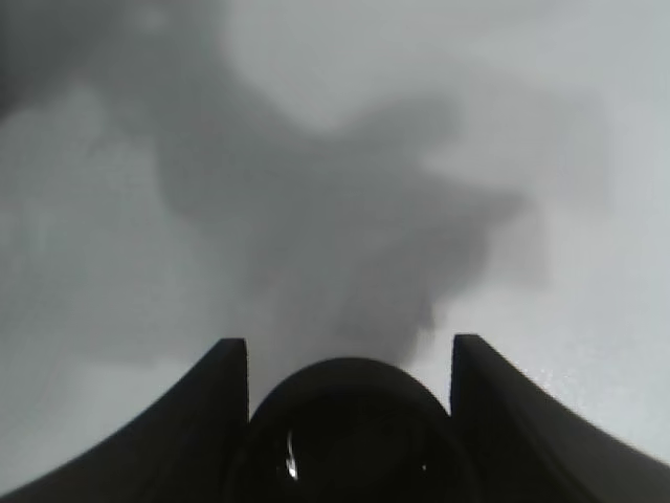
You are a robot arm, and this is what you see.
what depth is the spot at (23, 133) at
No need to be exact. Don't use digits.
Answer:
One hundred fifty-six millimetres
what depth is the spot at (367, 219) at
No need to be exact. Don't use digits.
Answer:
One hundred sixty-three millimetres
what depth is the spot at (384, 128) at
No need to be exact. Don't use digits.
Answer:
One hundred sixty millimetres
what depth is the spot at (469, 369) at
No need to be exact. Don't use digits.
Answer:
One hundred two millimetres
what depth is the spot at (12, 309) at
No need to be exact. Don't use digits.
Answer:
One hundred sixty-two millimetres
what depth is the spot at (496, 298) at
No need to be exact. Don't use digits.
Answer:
One hundred sixty-seven millimetres
